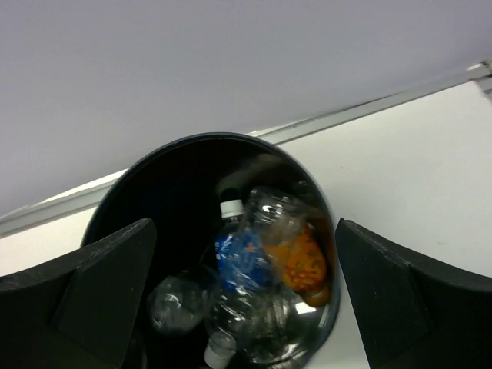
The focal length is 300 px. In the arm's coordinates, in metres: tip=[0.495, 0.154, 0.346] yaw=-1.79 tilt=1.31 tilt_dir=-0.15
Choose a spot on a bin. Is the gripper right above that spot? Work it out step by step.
Bin: pixel (193, 141)
Where the gripper would land: (296, 285)
Gap right in the picture ~ -0.073 m
Gap up in the picture ~ 0.115 m
Picture right, in the arm's axes = (cos(yaw), sin(yaw)) = (cos(-1.79), sin(-1.79)) = (-0.217, -0.976)
Picture up, in the arm's axes = (-sin(yaw), cos(yaw)) = (0.976, -0.217)
Move = gap right * picture right + gap up * picture up = -0.073 * (-0.217, -0.976) + 0.115 * (0.976, -0.217) = (0.128, 0.046) m
New position = tip + move = (0.495, 0.154) + (0.128, 0.046) = (0.623, 0.200) m
Length of the move = sqrt(0.128**2 + 0.046**2) = 0.136 m
Lined up (within 0.02 m)? 0.136 >= 0.02, so no
